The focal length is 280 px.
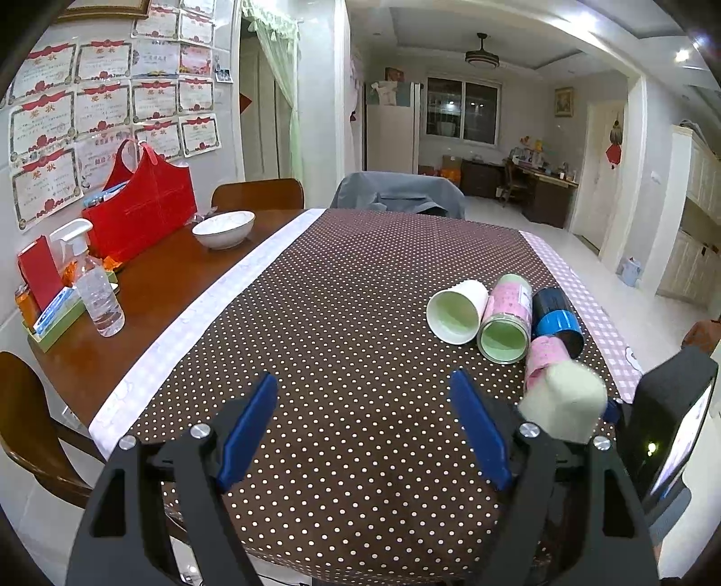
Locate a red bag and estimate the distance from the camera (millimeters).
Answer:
(140, 203), 596 millimeters

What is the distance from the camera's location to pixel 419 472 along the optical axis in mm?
210

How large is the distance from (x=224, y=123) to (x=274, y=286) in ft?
4.305

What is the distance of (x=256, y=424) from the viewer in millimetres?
89

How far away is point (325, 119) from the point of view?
1.992m

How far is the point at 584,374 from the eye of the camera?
0.163 m

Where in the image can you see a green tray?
(54, 334)

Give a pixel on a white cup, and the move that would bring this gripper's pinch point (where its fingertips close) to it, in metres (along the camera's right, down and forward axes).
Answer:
(455, 311), offset (0.122, -0.022, 0.220)

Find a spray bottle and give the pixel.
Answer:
[93,282]

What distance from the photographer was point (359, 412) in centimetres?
26.5

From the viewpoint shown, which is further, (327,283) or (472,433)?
(327,283)

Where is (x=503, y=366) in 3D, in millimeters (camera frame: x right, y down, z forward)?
(178, 82, 314)

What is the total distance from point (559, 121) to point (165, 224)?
5.274 meters

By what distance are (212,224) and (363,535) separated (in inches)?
29.57

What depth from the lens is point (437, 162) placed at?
447.4 centimetres

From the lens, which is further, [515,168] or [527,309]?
[515,168]

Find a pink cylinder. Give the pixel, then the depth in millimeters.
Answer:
(543, 359), 245 millimeters

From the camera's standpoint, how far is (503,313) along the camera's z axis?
0.301 meters

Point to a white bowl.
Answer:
[224,228]

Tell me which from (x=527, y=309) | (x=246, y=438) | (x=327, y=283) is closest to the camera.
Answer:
(x=246, y=438)

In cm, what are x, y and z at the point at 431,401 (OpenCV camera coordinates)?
(7.3, 10.6, 27.7)

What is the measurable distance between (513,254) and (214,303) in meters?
0.650

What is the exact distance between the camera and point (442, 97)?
378.5 centimetres
